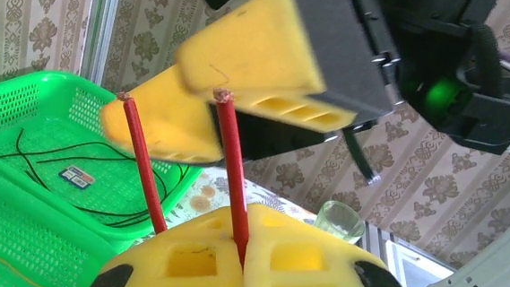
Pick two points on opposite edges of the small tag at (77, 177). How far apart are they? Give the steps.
Actual size ≈ 5.4 cm
Endpoints: (65, 169), (90, 185)
Size in the image = √((90 − 65)² + (185 − 169)²) = 30 px
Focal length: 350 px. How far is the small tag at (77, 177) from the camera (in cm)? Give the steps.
Depth = focal length × actual size ÷ size in the image = 350 × 5.4 ÷ 30 = 63.0 cm
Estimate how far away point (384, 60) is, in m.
0.14
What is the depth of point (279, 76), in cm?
9.4
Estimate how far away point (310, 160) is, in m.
0.78
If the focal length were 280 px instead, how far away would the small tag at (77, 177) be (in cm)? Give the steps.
Depth = focal length × actual size ÷ size in the image = 280 × 5.4 ÷ 30 = 50.4 cm
